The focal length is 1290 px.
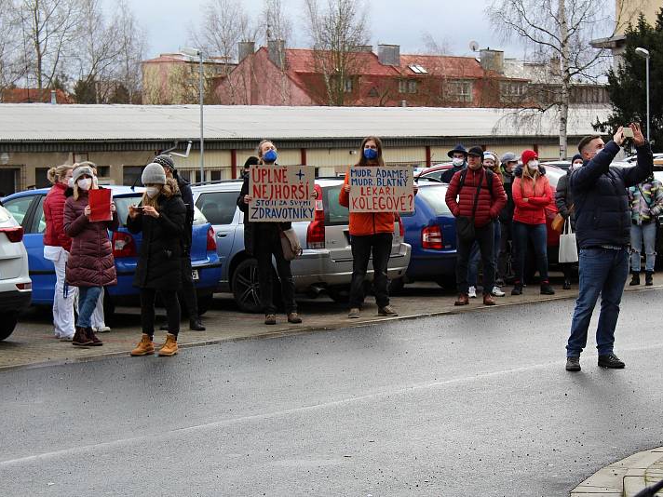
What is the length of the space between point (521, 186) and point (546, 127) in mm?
43855

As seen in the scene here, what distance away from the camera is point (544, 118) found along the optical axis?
61.3 metres

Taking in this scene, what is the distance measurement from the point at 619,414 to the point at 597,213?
2.25 metres

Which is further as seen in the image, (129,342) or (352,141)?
(352,141)

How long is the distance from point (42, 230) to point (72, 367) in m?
3.95

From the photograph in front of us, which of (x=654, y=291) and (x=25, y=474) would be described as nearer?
(x=25, y=474)

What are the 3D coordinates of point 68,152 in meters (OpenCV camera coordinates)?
(-9.64, -3.53, 47.51)

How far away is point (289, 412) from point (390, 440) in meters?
1.18

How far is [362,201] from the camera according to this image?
48.2 ft

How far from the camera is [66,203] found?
12980 millimetres

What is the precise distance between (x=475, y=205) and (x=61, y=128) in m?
35.1

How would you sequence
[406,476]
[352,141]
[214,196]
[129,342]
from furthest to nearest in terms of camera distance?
[352,141], [214,196], [129,342], [406,476]

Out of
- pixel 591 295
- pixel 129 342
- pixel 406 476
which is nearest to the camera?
pixel 406 476

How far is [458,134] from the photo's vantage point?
181ft

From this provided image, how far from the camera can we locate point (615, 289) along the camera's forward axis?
10.6m

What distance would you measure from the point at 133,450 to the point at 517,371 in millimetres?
3796

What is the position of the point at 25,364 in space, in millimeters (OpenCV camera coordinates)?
(-2735, 1037, 11598)

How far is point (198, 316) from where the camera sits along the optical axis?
14097 millimetres

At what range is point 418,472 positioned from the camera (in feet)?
23.4

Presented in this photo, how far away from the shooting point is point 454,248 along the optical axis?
56.1 ft

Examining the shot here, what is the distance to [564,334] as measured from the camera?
12.8 meters

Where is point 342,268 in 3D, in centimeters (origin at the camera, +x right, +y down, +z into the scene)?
(13, 24, 1555)

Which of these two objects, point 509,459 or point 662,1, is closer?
point 509,459
